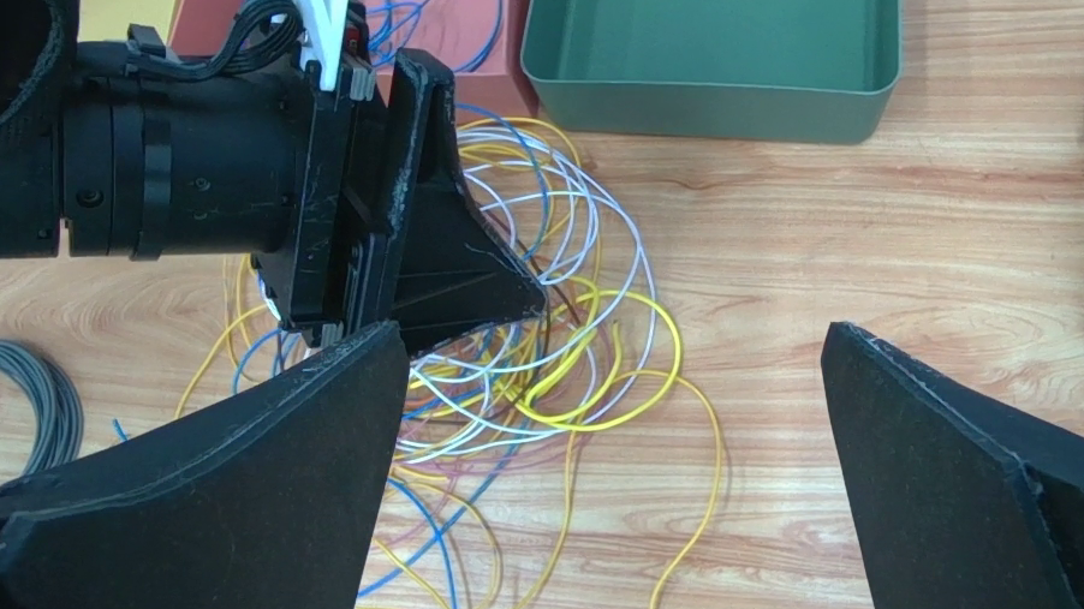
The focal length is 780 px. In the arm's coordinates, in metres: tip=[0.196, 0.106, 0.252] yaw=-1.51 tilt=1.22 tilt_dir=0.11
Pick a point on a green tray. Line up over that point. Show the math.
Green tray: pixel (713, 29)
Going straight down, the gripper lands at: (687, 455)
Gap right in the image ≈ 0.024 m
Gap up in the image ≈ 0.235 m
Image right, in the arm's axes = (cos(yaw), sin(yaw)) = (cos(-1.51), sin(-1.51)) = (0.061, -0.998)
Image up, in the arm's axes = (-sin(yaw), cos(yaw)) = (0.998, 0.061)
Move = gap right * image right + gap up * image up = 0.024 * (0.061, -0.998) + 0.235 * (0.998, 0.061) = (0.236, -0.010) m
Goal = tip + move = (0.196, 0.106) + (0.236, -0.010) = (0.432, 0.096) m
Length of the move = sqrt(0.236^2 + (-0.010)^2) = 0.236 m
Already lined up (within 0.02 m)? 0.236 >= 0.02, so no
